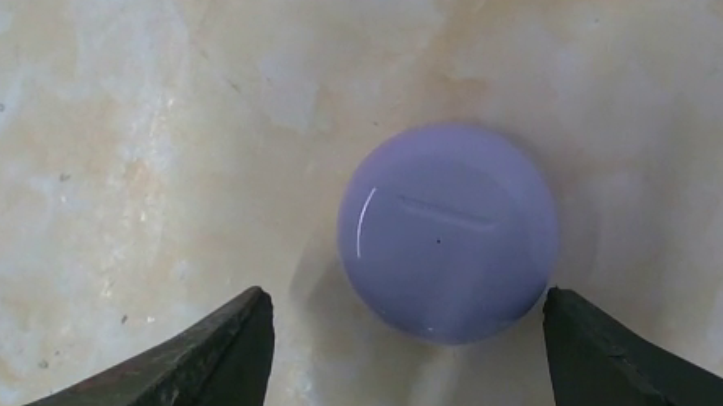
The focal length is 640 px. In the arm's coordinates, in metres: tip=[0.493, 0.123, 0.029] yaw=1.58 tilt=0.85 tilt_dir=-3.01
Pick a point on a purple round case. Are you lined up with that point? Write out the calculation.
Purple round case: pixel (445, 231)
Where the gripper would land if it went straight down: (414, 301)
Error right in the picture ≈ 0.007 m
Error up in the picture ≈ 0.016 m
Picture right, in the arm's axes = (cos(yaw), sin(yaw)) = (cos(1.58), sin(1.58)) = (-0.009, 1.000)
Picture up, in the arm's axes = (-sin(yaw), cos(yaw)) = (-1.000, -0.009)
Move = error right × picture right + error up × picture up = 0.007 × (-0.009, 1.000) + 0.016 × (-1.000, -0.009) = (-0.016, 0.007) m
New position = tip + move = (0.493, 0.123) + (-0.016, 0.007) = (0.477, 0.130) m
Length of the move = √((-0.016)² + 0.007²) = 0.017 m
Lined up (within 0.02 m)? 0.017 < 0.02, so yes
